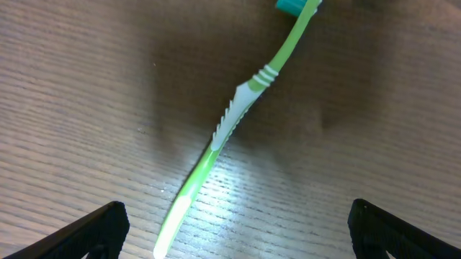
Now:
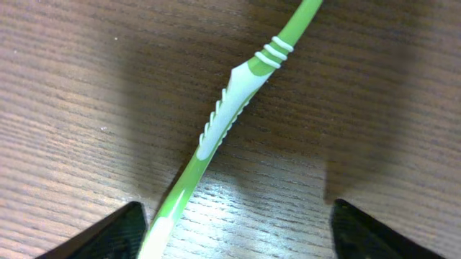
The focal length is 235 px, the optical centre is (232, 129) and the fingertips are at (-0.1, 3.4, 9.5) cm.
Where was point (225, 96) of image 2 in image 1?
[232, 105]
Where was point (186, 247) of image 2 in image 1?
[199, 224]
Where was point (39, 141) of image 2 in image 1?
[90, 138]
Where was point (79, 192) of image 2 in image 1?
[117, 179]
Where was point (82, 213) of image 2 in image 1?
[118, 197]
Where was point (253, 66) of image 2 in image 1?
[251, 85]
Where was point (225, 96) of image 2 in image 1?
[232, 104]
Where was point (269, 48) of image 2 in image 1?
[262, 73]
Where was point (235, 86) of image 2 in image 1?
[238, 98]
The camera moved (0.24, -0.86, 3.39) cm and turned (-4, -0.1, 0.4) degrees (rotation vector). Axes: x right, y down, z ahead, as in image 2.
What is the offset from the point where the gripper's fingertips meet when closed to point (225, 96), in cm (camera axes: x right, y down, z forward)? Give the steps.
Same point in image 1: (232, 105)
Lens distortion: small
Without the rotation = (232, 105) rotated by (4, 0.1, -0.4) degrees = (232, 88)
Shift in y = 88 − 96 = -8 px, too small to triangulate
Depth ≈ 8.5 cm
Right of the camera = (x − centre x) × depth / focal length = (225 − 232) × 8.5 / 235 = -0.3 cm
Down from the camera = (y − centre y) × depth / focal length = (96 − 129) × 8.5 / 235 = -1.2 cm
From the fingertips = (right, down, depth) − fingertips = (-0.3, -1.2, 8.5) − (-0.1, 3.4, 9.5) = (-0.2, -4.6, -1.0) cm
Would the fingertips close on that exact spot? no
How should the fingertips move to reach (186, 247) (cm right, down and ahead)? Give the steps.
Same point in image 1: (199, 224)
Lens distortion: small
Without the rotation = (199, 224) rotated by (4, 0.1, -0.4) degrees = (201, 206)
Shift in y = 206 − 247 = -41 px
Pixels from centre = 206 − 129 = 77 px
Depth = (focal length × move down − pixels from centre × move ahead) / shift = (235 × (-0.86) − 77 × 3.39) / (-41) = (-202.1 − 261.03) / (-41) = -463.13 / (-41) = 11.3 cm
Right of the camera = (x − centre x) × depth / focal length = (186 − 232) × 11.3 / 235 = -2.2 cm
Down from the camera = (y − centre y) × depth / focal length = (247 − 129) × 11.3 / 235 = 5.7 cm
From the fingertips = (right, down, depth) − fingertips = (-2.2, 5.7, 11.3) − (-0.1, 3.4, 9.5) = (-2.1, 2.3, 1.8) cm
Would the fingertips close on that exact spot? no
